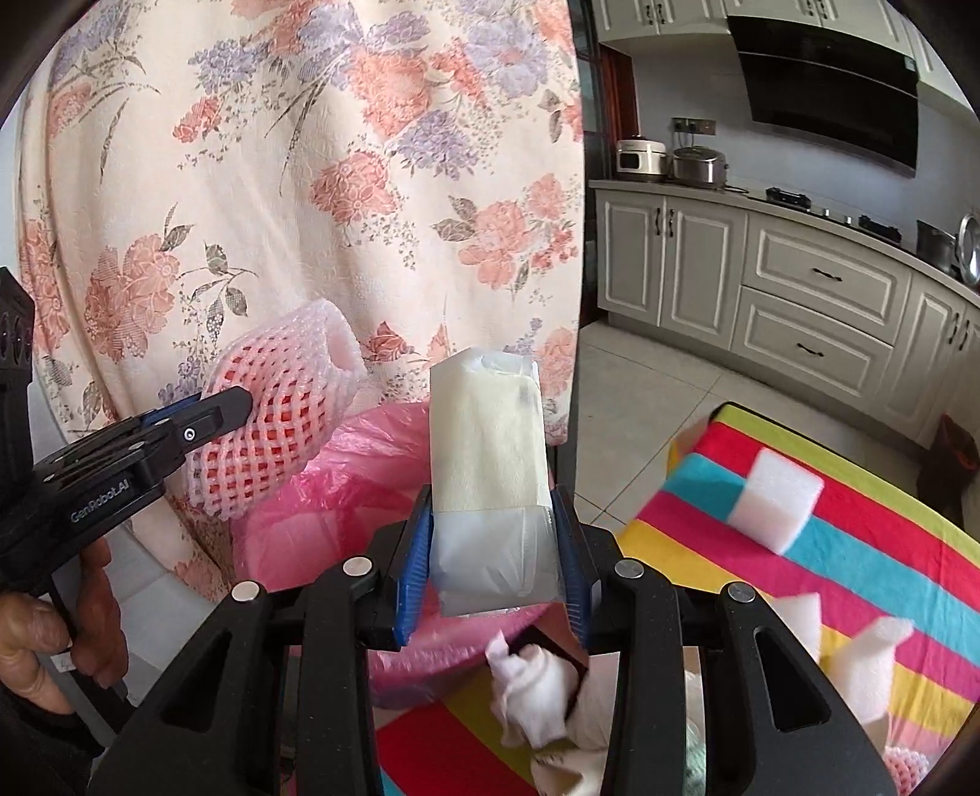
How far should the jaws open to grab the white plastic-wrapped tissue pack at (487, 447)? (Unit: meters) 0.035 m
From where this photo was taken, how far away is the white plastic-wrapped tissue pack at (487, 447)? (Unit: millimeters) 112 mm
